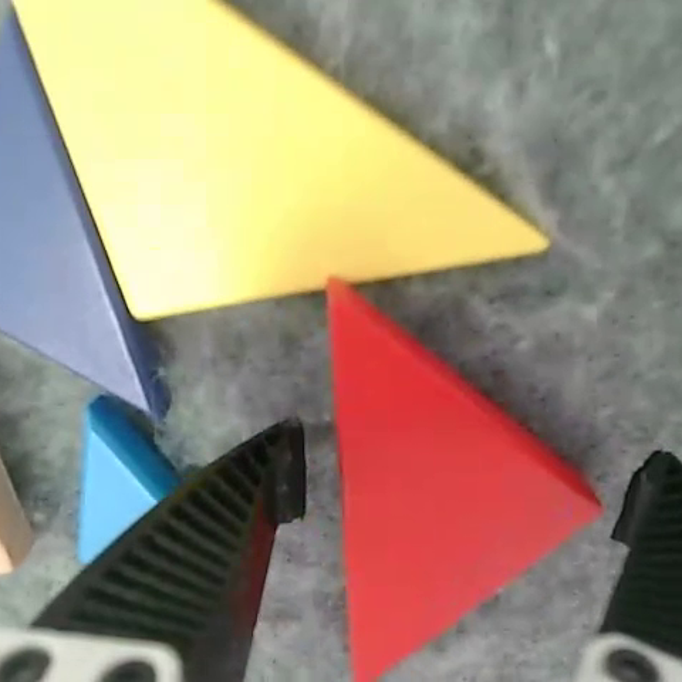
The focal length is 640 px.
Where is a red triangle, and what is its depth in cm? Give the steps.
Position in the image: (428, 490)
Edges: (340, 481), (573, 466)
Size in the image = sqrt((573 - 340)^2 + (481 - 466)^2) = 233 px
True size ≈ 4.8 cm
Depth = focal length * true size / size in the image = 640 * 4.8 / 233 = 13.2 cm
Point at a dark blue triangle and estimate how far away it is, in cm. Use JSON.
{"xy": [23, 242], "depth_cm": 11.3}
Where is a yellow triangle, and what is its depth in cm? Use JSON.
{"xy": [245, 158], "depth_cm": 10.6}
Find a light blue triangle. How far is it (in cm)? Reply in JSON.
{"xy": [117, 476], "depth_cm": 12.8}
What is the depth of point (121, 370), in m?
0.122
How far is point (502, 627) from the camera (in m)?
0.149
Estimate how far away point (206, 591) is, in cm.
8.8
